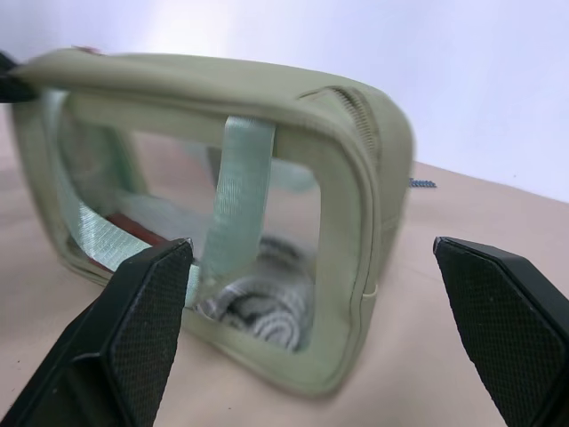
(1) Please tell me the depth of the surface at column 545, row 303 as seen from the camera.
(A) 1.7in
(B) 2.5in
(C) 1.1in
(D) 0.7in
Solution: B
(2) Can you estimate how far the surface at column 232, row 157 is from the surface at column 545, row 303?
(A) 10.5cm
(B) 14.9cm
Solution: A
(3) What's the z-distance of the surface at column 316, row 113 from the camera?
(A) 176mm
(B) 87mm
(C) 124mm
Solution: C
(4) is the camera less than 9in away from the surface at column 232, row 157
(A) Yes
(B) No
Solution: A
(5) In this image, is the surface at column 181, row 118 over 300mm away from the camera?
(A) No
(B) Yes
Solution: A
